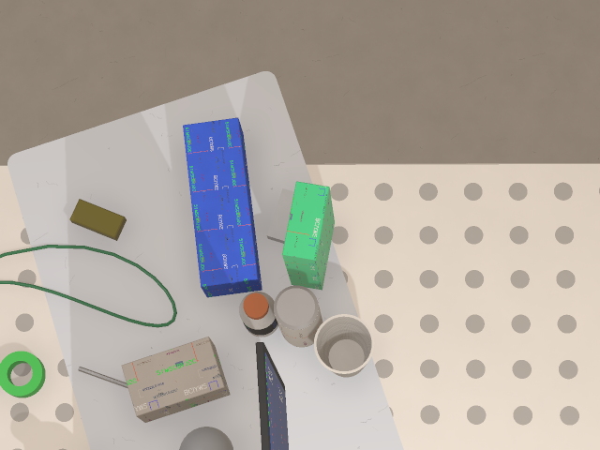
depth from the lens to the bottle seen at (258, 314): 1.85 metres
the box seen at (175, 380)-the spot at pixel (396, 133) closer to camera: the box seen at (175, 380)
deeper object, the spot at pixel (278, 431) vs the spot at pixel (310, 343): the spot at pixel (310, 343)
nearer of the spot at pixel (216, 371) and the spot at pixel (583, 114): the spot at pixel (216, 371)
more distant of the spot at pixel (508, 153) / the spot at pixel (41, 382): the spot at pixel (508, 153)
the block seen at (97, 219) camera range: 1.97 metres
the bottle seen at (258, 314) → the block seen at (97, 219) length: 0.26 metres
